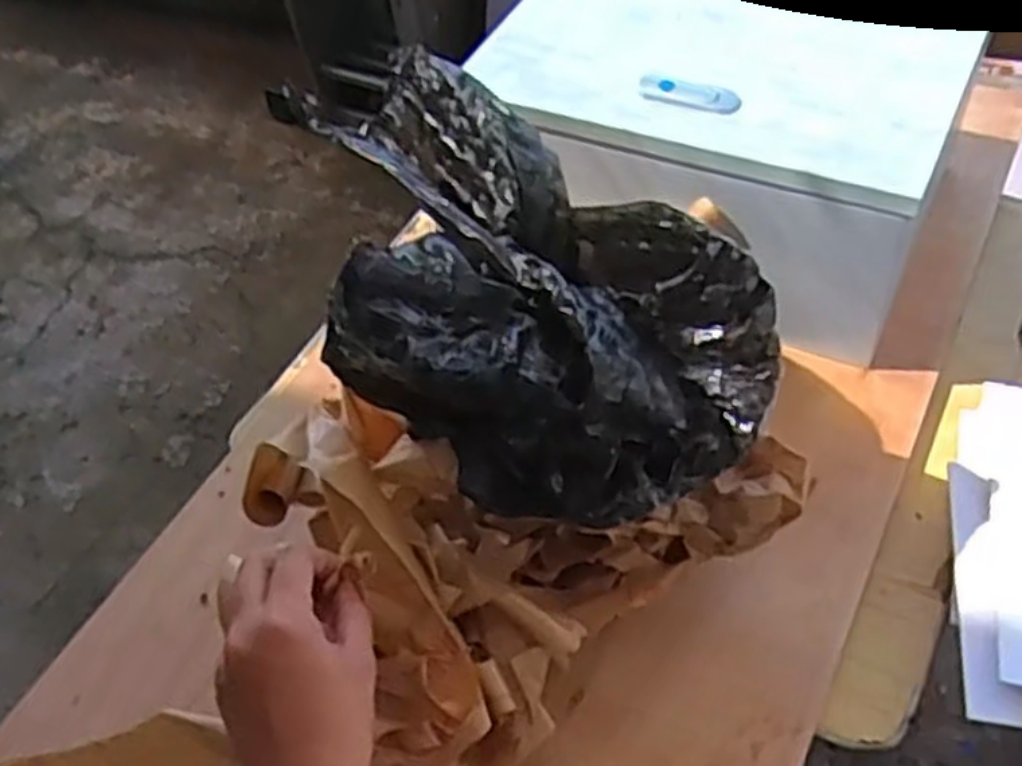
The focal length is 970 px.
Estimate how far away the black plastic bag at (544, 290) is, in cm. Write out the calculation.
Opposite edges: (267, 90), (768, 410)
Real size: about 38.1 cm
Size in the image = sqrt((768 - 267)^2 + (410 - 90)^2) = 594 px
Distance from the camera = focal length * real size / size in the image = 970 * 38.1 / 594 = 62.2 cm
